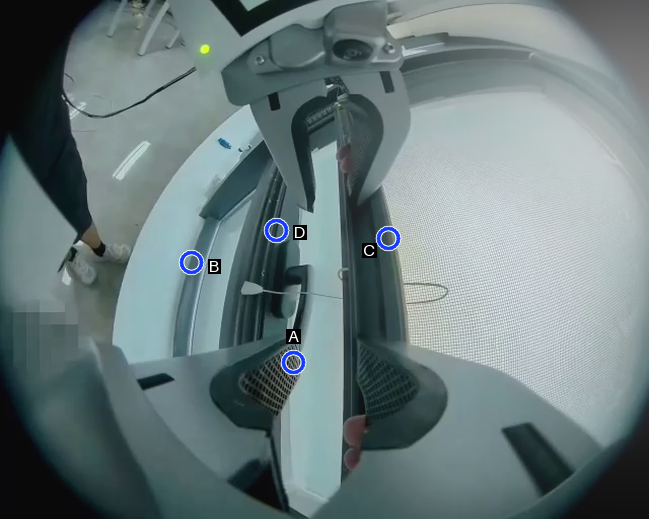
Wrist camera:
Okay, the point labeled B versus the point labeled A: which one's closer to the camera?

the point labeled A

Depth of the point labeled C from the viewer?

11.9 cm

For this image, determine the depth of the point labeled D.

24.5 cm

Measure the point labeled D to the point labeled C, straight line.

18.8 cm

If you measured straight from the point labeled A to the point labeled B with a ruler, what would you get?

83.5 cm

